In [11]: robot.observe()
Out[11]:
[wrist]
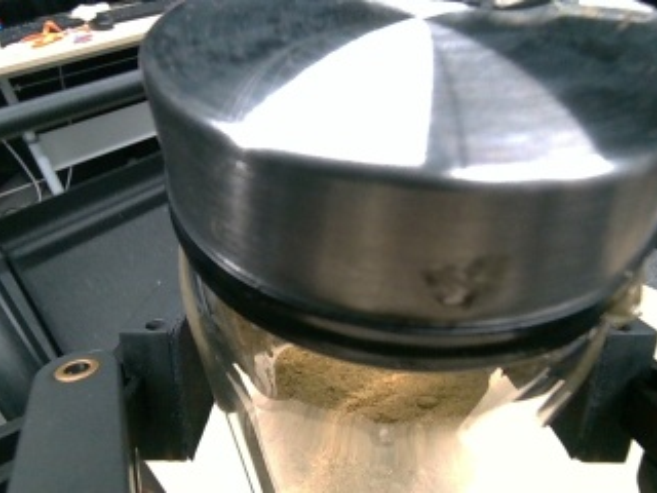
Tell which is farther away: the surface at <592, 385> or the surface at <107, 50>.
surface at <107, 50>
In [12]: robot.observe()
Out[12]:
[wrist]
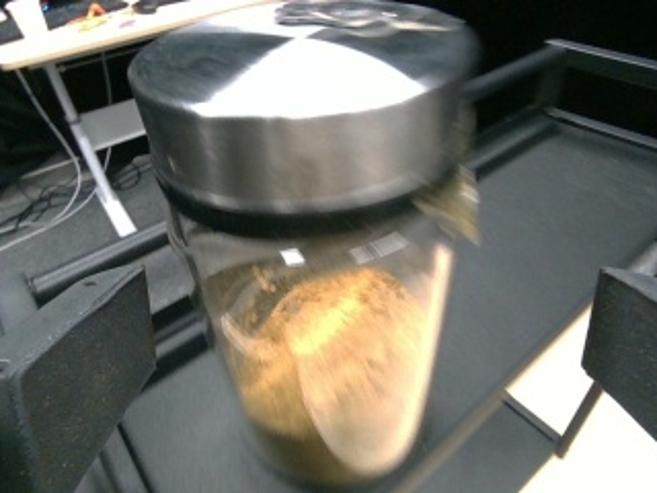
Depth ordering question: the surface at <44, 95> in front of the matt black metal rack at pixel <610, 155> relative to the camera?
no
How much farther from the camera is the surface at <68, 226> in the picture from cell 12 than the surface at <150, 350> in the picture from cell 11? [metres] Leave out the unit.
1.66
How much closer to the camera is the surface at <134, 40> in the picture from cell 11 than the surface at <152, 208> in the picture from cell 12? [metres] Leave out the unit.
0.47
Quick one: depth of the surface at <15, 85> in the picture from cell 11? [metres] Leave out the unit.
1.47
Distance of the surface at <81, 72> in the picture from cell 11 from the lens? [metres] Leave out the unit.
1.58
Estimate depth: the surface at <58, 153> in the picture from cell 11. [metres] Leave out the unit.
1.66
